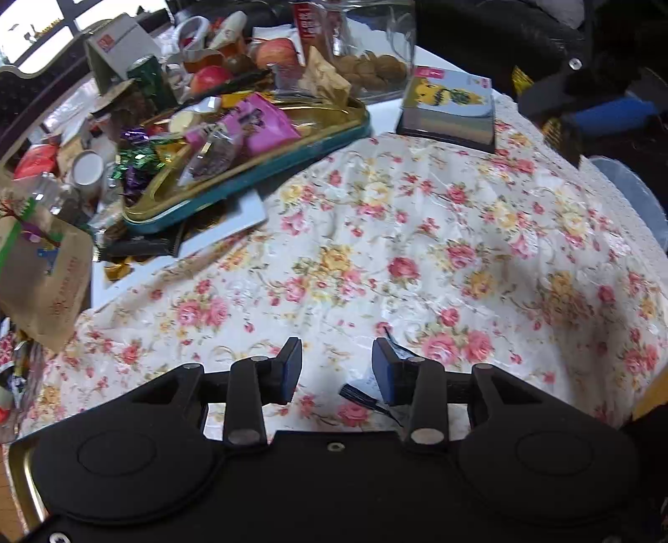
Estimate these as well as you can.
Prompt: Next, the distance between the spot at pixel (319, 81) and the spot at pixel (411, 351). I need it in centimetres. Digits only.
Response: 32.4

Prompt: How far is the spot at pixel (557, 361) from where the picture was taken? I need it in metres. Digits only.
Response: 0.195

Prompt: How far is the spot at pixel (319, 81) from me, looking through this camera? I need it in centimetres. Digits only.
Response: 33.4

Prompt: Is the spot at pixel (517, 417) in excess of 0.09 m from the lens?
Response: no

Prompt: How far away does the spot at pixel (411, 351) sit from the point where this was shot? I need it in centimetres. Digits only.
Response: 22.6

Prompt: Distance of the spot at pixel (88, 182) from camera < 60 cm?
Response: yes

